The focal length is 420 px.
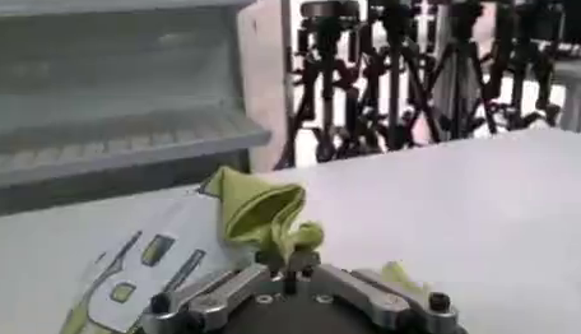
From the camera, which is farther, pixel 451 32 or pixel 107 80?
pixel 451 32

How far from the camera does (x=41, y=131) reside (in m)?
1.188

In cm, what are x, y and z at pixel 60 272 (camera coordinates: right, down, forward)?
(-23.4, 10.7, 41.4)

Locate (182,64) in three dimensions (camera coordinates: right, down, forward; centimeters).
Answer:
(-35.2, -33.4, 133.9)

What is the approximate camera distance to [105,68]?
125.4cm

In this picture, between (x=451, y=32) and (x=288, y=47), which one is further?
(x=451, y=32)

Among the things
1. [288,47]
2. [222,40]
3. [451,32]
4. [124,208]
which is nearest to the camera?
[124,208]

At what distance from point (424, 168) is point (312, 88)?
2.560ft

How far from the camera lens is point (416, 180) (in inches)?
24.36

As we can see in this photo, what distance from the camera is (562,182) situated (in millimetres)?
597

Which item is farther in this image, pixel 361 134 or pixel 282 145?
pixel 282 145

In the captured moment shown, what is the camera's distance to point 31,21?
1143mm

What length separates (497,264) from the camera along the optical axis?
0.415 m

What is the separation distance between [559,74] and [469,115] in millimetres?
397

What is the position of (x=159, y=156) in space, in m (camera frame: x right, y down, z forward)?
(-0.327, -0.027, 1.030)

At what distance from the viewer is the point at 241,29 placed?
53.97 inches

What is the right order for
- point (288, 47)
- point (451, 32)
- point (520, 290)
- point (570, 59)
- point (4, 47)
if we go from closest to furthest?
1. point (520, 290)
2. point (288, 47)
3. point (4, 47)
4. point (451, 32)
5. point (570, 59)

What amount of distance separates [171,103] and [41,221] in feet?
2.905

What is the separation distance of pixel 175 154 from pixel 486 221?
75.6 centimetres

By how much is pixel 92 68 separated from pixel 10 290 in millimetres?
1012

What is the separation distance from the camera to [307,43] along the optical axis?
55.51 inches

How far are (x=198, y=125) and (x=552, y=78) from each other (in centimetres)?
121.5

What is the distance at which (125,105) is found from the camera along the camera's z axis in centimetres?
130.7
